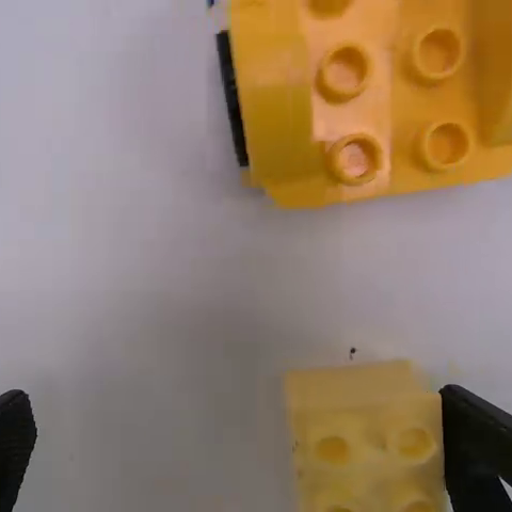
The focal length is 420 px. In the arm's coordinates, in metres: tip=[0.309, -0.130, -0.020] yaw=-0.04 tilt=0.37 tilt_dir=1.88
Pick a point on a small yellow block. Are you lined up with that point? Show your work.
Small yellow block: pixel (367, 410)
Where the gripper would land: (240, 389)
Error right in the image ~ 0.028 m
Error up in the image ~ 0.005 m, ignoring height (the point only appears below the landing spot because of the viewpoint)
Image right, in the arm's axes = (cos(yaw), sin(yaw)) = (cos(-0.04), sin(-0.04)) = (0.999, -0.040)
Image up, in the arm's axes = (-sin(yaw), cos(yaw)) = (0.040, 0.999)
Move = error right * image right + error up * image up = 0.028 * (0.999, -0.040) + 0.005 * (0.040, 0.999) = (0.028, 0.004) m
New position = tip + move = (0.309, -0.130) + (0.028, 0.004) = (0.337, -0.126) m
Length of the move = sqrt(0.028**2 + 0.004**2) = 0.028 m
Lined up (within 0.02 m)? 0.028 >= 0.02, so no
